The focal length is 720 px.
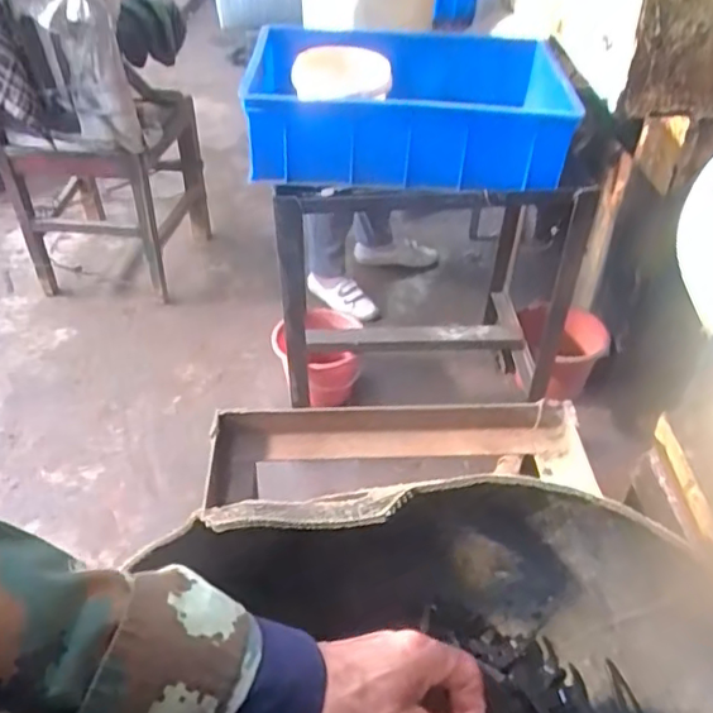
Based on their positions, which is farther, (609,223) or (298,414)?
(609,223)

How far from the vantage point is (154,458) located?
5.573 feet

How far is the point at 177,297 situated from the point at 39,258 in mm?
434

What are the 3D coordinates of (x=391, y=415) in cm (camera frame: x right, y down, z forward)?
(3.7, 6.2, 76.1)

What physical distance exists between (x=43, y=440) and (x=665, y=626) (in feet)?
5.048

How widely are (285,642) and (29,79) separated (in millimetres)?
1635

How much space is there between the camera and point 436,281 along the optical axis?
227.5 cm

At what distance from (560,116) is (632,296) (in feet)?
2.081

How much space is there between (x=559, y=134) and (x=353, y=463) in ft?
2.108

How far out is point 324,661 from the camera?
0.379 metres

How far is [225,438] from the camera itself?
75.9cm

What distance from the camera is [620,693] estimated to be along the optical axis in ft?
1.647

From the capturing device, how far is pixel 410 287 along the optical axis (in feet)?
7.358

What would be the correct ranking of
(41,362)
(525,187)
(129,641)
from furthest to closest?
1. (41,362)
2. (525,187)
3. (129,641)

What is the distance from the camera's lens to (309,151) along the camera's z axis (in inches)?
45.49

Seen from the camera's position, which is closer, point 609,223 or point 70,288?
point 609,223

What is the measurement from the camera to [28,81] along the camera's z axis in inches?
64.44

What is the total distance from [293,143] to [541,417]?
62.5cm

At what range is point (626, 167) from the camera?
158.3 cm

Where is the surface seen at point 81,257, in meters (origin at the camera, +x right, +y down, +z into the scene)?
(-0.890, -0.321, 2.324)

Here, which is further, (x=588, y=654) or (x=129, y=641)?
(x=588, y=654)

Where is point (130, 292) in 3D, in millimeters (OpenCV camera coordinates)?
(-694, -196, 2210)

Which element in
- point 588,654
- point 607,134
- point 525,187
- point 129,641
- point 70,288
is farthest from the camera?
point 70,288
